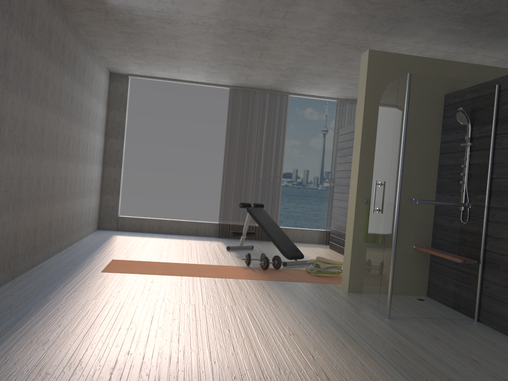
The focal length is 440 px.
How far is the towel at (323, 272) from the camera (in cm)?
541.5
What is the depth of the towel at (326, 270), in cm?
543.5
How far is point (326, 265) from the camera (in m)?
5.405
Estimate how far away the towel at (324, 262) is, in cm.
542.6
